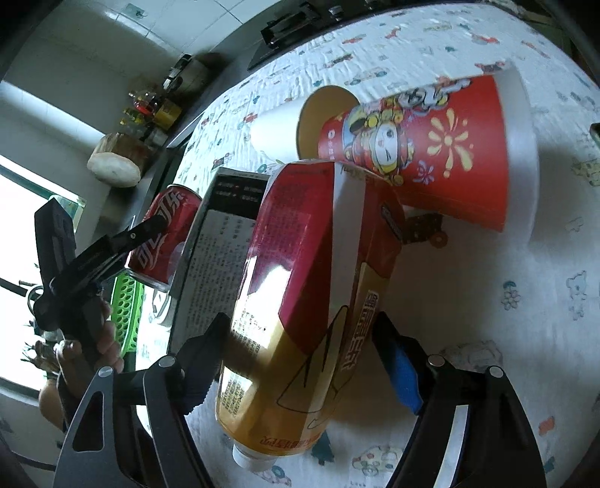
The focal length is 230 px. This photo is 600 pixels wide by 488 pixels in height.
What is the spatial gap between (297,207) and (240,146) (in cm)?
26.5

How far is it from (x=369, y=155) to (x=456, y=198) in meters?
0.045

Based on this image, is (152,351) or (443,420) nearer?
(443,420)

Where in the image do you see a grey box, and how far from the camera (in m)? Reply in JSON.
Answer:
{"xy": [217, 255], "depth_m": 0.128}

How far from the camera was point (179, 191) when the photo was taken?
0.232 meters

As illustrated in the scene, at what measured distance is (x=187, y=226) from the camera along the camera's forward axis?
22.7cm

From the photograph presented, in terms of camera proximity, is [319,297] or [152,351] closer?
[319,297]

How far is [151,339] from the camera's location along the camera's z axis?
297 millimetres

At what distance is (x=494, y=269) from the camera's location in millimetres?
96

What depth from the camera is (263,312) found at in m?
0.083

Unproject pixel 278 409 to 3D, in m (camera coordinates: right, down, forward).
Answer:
(-0.008, 0.060, 0.075)

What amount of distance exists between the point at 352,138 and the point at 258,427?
14.0cm

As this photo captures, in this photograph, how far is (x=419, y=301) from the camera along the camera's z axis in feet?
0.390

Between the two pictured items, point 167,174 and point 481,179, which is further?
point 167,174

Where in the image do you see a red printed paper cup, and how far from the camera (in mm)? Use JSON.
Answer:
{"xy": [431, 149], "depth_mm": 74}

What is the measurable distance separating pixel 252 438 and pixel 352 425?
0.238 feet

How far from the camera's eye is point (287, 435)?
0.248 ft

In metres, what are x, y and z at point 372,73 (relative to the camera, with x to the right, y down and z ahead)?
(0.085, -0.211, 0.196)

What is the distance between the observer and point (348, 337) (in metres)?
0.084
